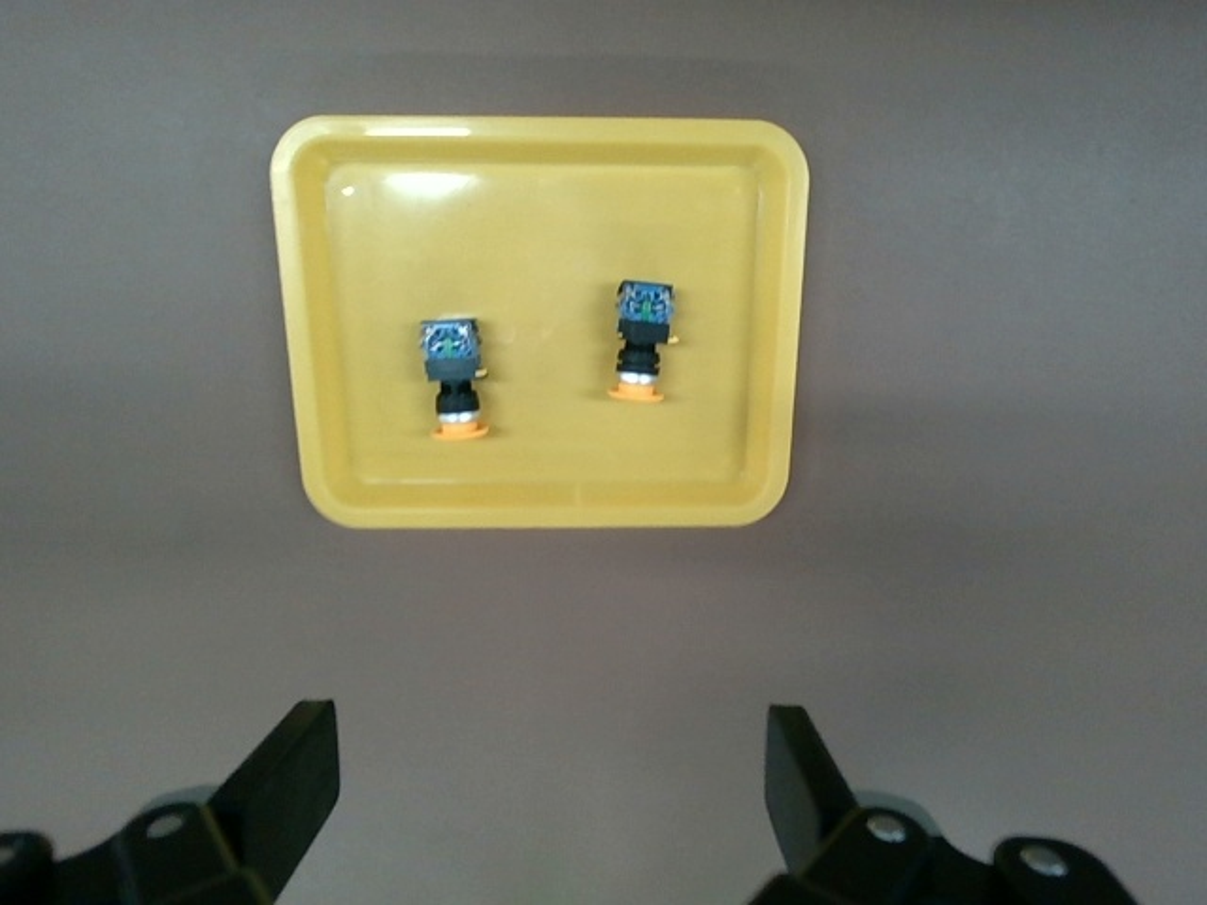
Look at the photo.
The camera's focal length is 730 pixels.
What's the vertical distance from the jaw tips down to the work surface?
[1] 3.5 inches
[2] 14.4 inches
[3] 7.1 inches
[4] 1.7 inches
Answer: 2
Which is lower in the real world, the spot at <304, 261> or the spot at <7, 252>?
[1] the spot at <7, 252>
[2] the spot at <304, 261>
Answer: 1
